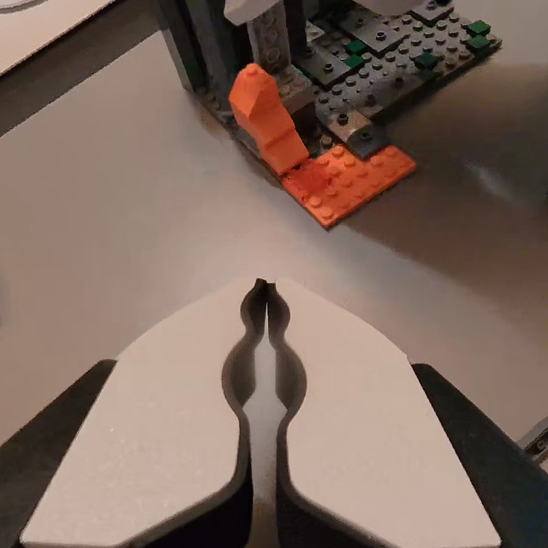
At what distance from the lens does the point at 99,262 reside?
0.721ft

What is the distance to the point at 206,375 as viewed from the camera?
8.9 centimetres

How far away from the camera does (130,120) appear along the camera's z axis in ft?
0.88

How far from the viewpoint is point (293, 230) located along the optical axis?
8.35 inches

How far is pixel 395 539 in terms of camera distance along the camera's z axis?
6.2 centimetres

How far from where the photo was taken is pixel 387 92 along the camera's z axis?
239 mm

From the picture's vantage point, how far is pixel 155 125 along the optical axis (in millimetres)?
263

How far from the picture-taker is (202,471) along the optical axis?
0.07 metres

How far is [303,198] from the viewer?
0.21m
